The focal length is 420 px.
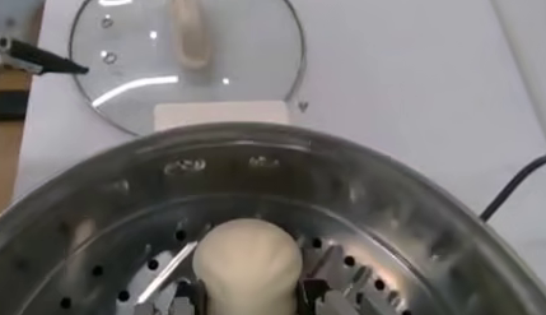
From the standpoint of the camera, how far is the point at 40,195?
18.6 cm

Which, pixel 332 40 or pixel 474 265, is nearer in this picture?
pixel 474 265

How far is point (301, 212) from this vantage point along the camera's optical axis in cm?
26.2

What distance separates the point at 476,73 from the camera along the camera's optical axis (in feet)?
1.830

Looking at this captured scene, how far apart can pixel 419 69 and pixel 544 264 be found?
0.258 metres

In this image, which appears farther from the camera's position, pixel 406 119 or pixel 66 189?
pixel 406 119

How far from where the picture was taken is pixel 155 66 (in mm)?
485

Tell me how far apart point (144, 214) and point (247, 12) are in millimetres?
366

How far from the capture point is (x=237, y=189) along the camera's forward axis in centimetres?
25.4

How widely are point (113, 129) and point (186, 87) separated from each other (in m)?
0.094

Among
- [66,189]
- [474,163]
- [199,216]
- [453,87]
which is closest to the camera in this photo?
[66,189]

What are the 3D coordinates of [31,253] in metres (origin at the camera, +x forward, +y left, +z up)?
(0.198, 0.123, -0.048)

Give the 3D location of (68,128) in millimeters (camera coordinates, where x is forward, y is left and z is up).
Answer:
(447, 227, 33)

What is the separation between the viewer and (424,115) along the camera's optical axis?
515mm

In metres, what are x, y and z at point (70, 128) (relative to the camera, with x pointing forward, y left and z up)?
(0.447, 0.224, 0.033)

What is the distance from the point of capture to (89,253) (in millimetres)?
234

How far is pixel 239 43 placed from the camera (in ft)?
1.684

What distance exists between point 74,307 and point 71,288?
0.037 feet

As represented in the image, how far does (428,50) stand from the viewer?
22.16 inches

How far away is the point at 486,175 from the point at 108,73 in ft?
1.449

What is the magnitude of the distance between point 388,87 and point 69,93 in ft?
1.233

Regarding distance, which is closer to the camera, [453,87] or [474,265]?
[474,265]

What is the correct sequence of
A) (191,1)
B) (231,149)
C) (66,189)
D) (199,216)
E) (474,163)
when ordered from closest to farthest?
(66,189), (231,149), (199,216), (191,1), (474,163)
